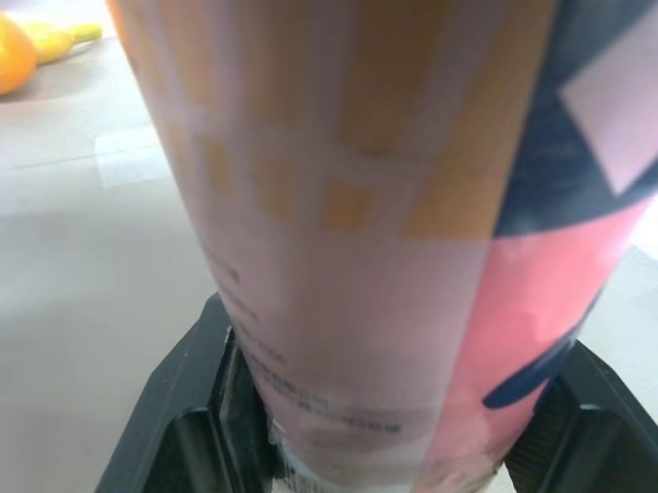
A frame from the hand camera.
Estimate the camera's range to point (86, 153).
(A) 625 mm (B) 367 mm (C) 215 mm
-> C
Estimate the camera's range to point (440, 340).
(A) 54 mm (B) 410 mm (C) 209 mm (D) 106 mm
-> A
Estimate the camera's range to point (97, 164).
(A) 566 mm (B) 933 mm (C) 208 mm (D) 343 mm
-> C
Estimate the camera's range to point (117, 155).
(A) 214 mm (B) 464 mm
-> A
Estimate the camera's range to point (497, 304).
(A) 208 mm (B) 104 mm (C) 52 mm
-> C
Estimate the camera's range to point (544, 434).
(A) 37 mm (B) 62 mm
-> B
Now find how far point (544, 434) is from point (117, 155).
(A) 104 mm (B) 225 mm
-> B
Depth of point (61, 181) from the viewer?
(A) 46 mm (B) 196 mm (C) 95 mm (D) 22 mm
-> B
